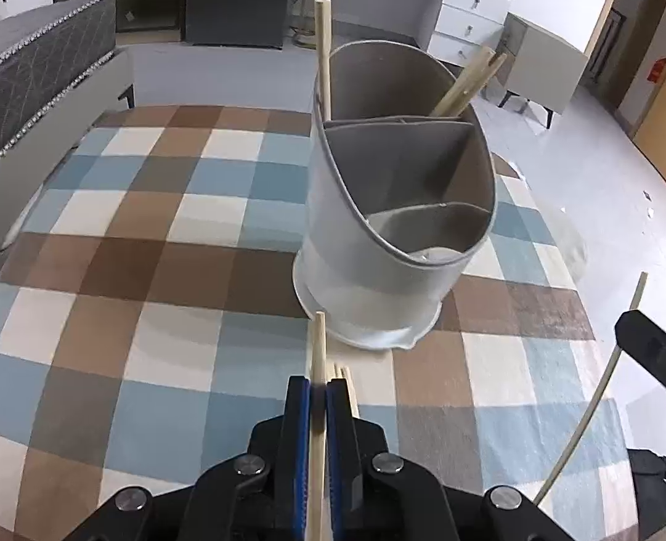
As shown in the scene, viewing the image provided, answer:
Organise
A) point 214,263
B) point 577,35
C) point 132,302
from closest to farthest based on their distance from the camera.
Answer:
point 132,302 → point 214,263 → point 577,35

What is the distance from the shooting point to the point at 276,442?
0.276ft

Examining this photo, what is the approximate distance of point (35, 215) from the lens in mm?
290

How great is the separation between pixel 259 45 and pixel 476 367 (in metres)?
1.781

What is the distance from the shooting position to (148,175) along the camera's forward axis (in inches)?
13.67

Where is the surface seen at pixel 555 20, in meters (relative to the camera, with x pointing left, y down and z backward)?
(-1.361, -1.547, -1.635)

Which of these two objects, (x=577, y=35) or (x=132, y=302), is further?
(x=577, y=35)

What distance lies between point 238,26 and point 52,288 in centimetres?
169.1

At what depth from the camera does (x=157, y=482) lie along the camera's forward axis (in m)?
0.181

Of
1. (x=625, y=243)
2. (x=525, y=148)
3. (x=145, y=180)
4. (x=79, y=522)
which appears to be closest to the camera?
(x=79, y=522)

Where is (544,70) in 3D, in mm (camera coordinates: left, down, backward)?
(-1002, -957, -1406)

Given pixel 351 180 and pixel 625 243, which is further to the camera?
pixel 625 243

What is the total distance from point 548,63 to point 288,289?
1803 mm

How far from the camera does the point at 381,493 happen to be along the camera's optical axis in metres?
0.069

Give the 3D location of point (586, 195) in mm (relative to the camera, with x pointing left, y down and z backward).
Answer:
(-1032, -321, -1274)

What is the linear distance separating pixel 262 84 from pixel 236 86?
9.9 centimetres

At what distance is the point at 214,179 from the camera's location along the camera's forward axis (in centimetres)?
35.6

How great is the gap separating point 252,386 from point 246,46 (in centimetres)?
180.3

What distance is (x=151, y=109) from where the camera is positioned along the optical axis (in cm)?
43.3

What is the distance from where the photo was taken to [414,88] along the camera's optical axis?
213mm

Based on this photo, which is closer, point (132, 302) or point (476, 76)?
point (476, 76)

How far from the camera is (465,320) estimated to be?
0.302m

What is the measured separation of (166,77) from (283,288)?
4.525ft
